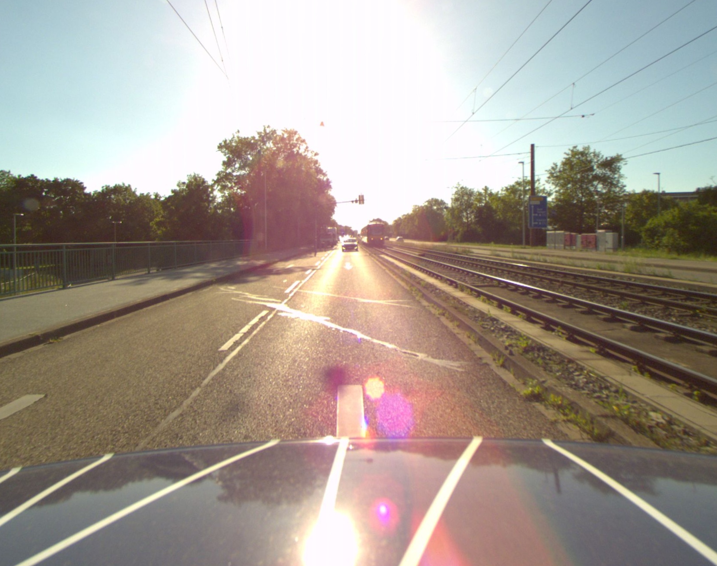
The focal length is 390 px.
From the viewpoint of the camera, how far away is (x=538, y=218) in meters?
41.9

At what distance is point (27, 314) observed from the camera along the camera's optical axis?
8.15m

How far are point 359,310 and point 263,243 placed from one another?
35.5 m

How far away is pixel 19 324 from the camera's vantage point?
734 centimetres

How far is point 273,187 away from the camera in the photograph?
49605 millimetres

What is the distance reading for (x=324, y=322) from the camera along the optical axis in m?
7.85

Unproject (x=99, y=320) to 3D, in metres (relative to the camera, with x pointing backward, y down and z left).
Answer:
(-7.71, 0.72, 5.13)

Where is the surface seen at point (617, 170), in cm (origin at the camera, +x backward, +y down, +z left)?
(-5082, -1469, -3342)

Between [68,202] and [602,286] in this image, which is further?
[68,202]

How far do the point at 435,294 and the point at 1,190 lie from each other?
88594mm

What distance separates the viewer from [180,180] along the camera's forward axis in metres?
62.5

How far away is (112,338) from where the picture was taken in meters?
6.97

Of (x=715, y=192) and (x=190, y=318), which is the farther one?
(x=715, y=192)

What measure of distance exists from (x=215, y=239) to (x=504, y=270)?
1959cm

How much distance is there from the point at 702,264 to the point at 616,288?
10.5 m

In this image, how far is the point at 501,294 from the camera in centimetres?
1154

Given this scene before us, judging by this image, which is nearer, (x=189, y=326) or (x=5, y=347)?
(x=5, y=347)

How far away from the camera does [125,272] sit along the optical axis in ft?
47.5

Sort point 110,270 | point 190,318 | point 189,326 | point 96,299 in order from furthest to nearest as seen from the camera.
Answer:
point 110,270
point 96,299
point 190,318
point 189,326

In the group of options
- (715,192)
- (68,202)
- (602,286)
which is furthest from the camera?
(68,202)

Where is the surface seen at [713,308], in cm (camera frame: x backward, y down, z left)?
(-886, 51, -761)

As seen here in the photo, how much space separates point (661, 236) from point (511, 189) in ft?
137

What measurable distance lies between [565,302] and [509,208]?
61.8 meters
